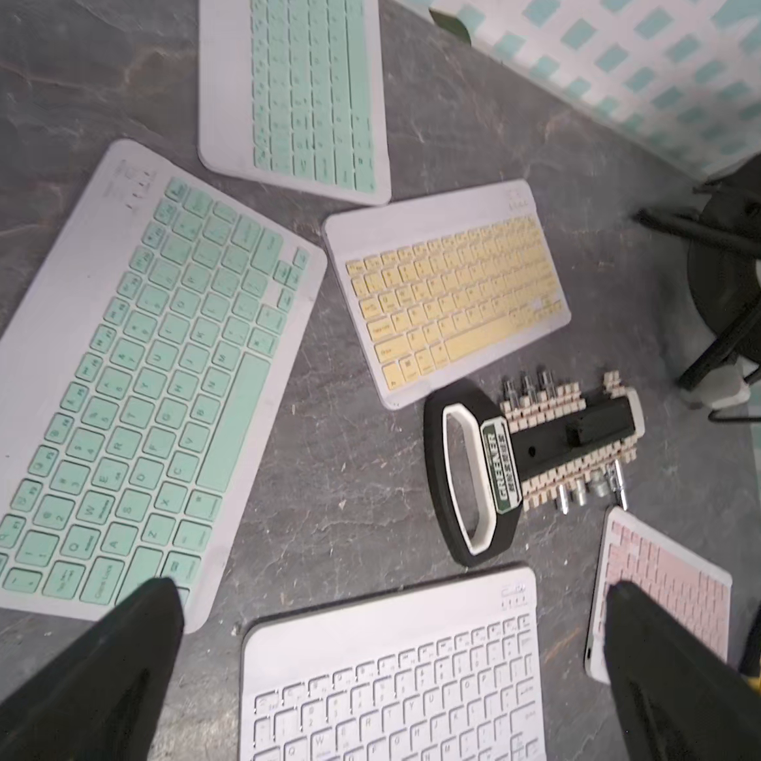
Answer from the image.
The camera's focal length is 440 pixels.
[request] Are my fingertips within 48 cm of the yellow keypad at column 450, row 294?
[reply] Yes.
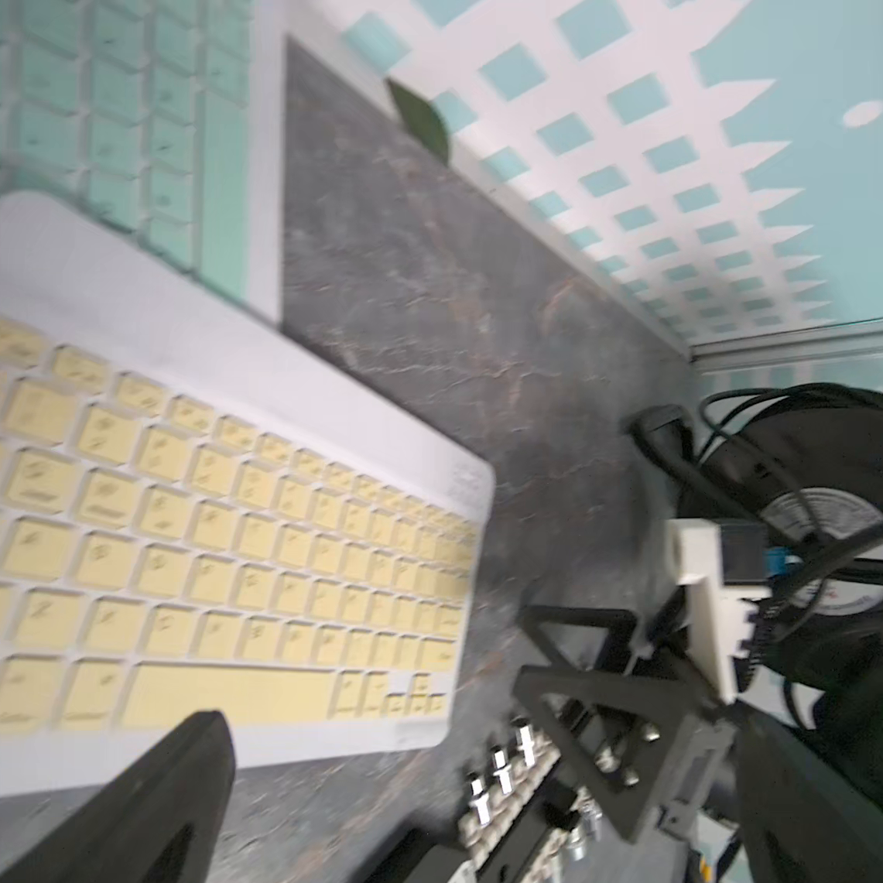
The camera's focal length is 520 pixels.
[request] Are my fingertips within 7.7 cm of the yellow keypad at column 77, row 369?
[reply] No.
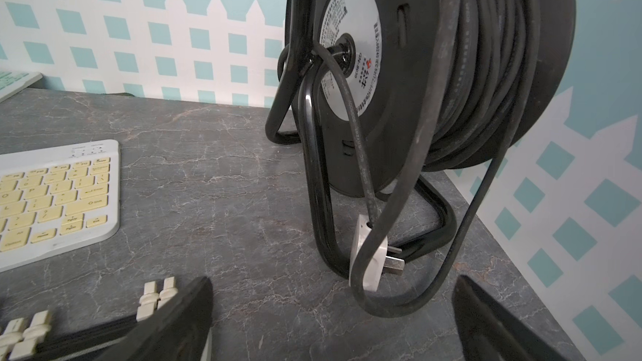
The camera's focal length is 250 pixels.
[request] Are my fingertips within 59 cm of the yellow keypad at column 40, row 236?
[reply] Yes.
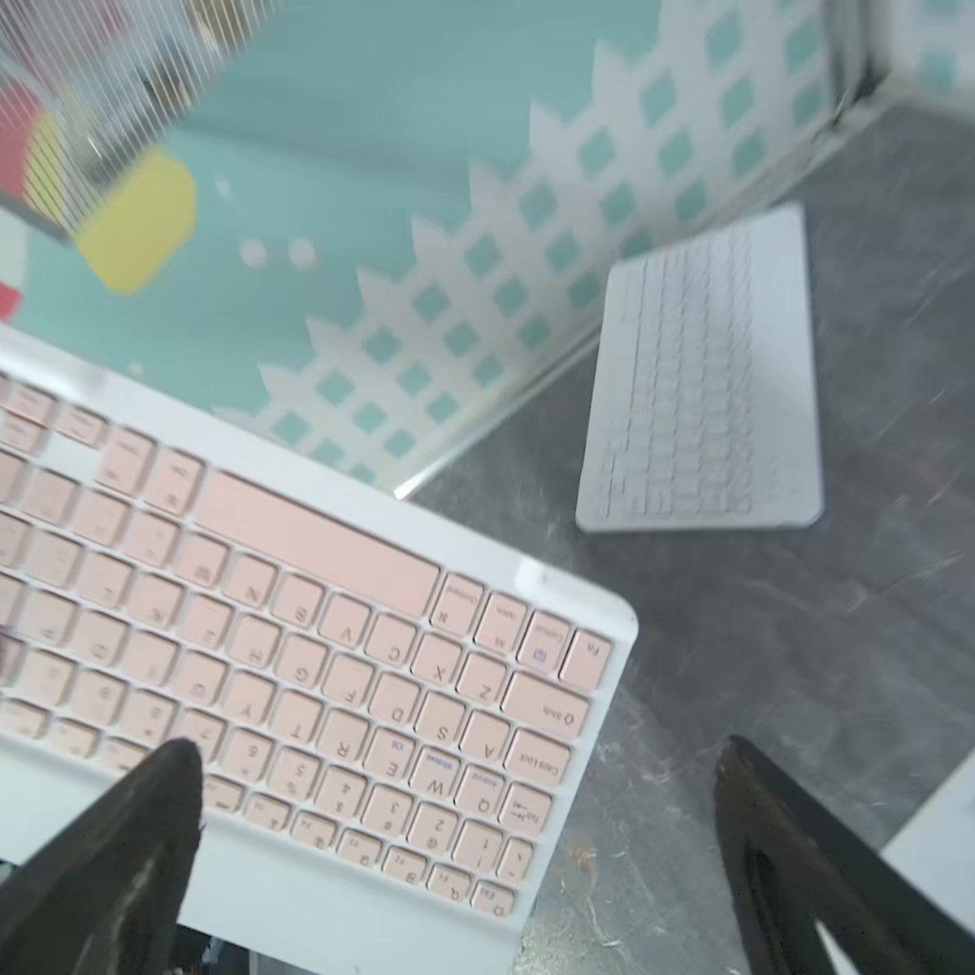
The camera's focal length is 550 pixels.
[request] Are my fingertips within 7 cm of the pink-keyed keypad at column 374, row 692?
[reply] No.
